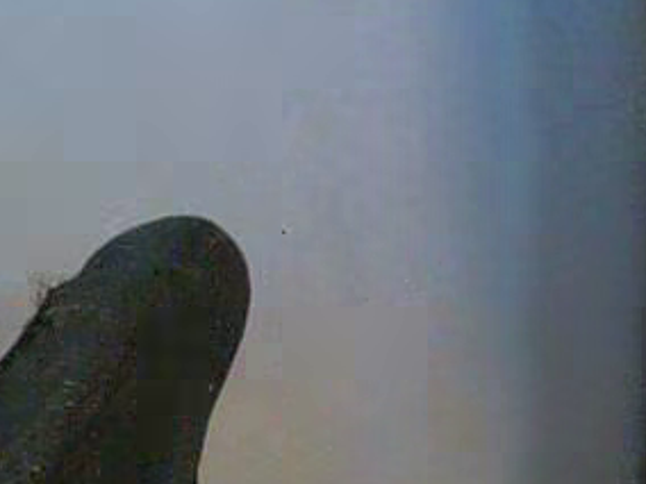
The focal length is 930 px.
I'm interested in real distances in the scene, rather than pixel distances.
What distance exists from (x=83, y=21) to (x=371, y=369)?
0.599ft

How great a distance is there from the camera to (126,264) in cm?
9.0

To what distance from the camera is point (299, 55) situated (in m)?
0.294

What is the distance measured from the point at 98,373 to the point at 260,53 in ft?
0.735

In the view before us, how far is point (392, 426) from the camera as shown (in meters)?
0.398

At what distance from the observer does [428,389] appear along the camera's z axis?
1.313 ft

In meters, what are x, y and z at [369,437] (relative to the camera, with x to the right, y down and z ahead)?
(0.020, 0.081, 0.394)

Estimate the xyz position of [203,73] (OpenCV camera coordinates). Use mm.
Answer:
(-35, -50, 280)

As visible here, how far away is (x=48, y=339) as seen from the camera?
0.256 feet

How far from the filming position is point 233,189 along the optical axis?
30.3 cm

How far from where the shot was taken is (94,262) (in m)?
0.093

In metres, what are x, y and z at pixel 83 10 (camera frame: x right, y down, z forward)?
(-0.063, -0.062, 0.254)

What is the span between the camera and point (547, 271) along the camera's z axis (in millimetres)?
392

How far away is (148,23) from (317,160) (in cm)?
7.7

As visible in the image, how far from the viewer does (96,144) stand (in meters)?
0.273

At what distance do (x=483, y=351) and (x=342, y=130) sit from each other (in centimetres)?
13.8
